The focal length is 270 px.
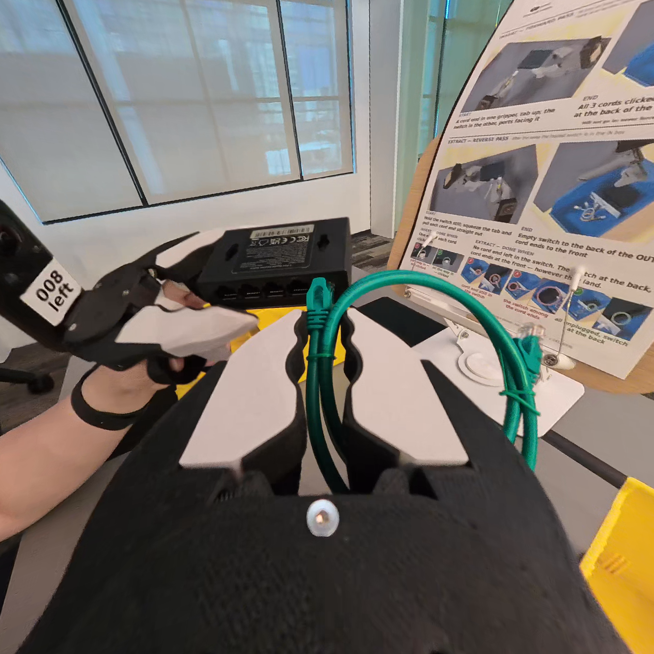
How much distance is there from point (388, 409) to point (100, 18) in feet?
10.357

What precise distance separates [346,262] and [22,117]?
298.8 centimetres

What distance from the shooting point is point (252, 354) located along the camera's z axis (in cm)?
9.7

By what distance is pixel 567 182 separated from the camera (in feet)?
0.891

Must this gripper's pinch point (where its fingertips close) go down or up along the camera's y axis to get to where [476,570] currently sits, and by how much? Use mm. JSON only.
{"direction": "down", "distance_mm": 46}

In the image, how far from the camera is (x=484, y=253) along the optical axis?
0.338m

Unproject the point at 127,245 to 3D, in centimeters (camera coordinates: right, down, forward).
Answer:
(-171.8, -70.4, 236.8)

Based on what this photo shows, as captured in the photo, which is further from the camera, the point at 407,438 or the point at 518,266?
the point at 518,266

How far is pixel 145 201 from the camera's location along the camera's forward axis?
2365 mm

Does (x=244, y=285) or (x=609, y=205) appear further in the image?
(x=609, y=205)

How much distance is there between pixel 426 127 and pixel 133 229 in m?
3.740

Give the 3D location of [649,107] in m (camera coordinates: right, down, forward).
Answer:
(0.270, -0.183, 0.229)

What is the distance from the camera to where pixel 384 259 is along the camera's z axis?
9.626 ft

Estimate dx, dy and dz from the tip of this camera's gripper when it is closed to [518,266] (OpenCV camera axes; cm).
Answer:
(21.7, -6.1, 16.3)

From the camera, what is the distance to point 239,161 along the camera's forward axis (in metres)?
2.637

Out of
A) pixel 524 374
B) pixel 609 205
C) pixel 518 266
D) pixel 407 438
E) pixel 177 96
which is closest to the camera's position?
pixel 407 438

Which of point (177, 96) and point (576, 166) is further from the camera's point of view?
point (177, 96)

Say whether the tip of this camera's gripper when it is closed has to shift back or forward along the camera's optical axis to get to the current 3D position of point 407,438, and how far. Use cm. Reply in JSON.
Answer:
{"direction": "back", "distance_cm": 7.6}

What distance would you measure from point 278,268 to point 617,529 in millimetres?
346

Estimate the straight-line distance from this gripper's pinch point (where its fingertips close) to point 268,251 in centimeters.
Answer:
4.9

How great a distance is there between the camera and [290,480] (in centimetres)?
33.0

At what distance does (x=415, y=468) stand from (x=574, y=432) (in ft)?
1.422

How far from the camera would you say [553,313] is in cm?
28.2

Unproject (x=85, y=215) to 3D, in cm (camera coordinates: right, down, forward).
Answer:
(-192.9, -89.4, 219.3)

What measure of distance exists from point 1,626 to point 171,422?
15.85 inches

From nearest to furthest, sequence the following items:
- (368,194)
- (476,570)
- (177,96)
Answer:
(476,570)
(177,96)
(368,194)

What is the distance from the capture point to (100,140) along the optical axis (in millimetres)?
2074
